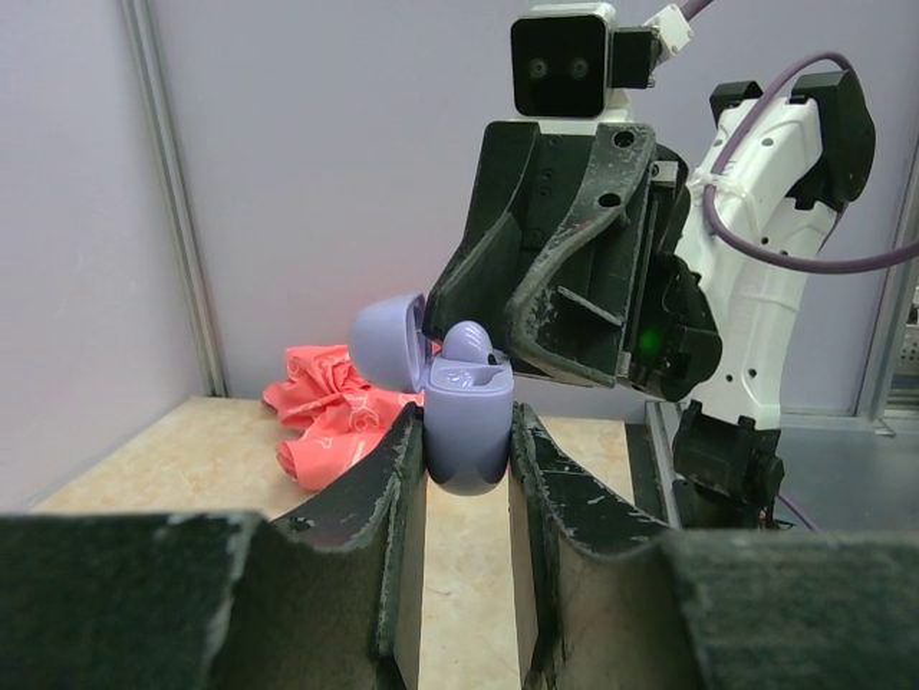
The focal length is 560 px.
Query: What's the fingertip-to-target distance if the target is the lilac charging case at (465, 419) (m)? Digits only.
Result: 0.031
